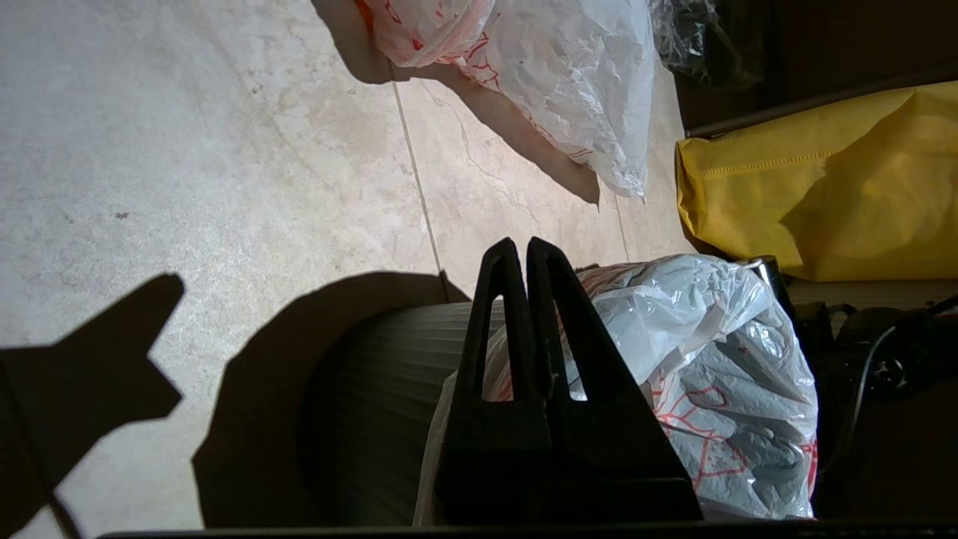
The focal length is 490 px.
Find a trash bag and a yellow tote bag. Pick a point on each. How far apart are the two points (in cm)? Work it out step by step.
Trash bag: pixel (560, 55), depth ≈ 38.4 cm
Yellow tote bag: pixel (819, 188), depth ≈ 58.4 cm
Gap across the image ≈ 36.0 cm
Depth gap = 58.4 - 38.4 = 20.0 cm
Total distance = sqrt(gap across the image^2 + depth gap^2) = sqrt(36.0^2 + 20.0^2) = 41.2 cm
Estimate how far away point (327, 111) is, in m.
0.379
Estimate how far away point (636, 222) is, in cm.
64.5
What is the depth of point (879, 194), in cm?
55.0
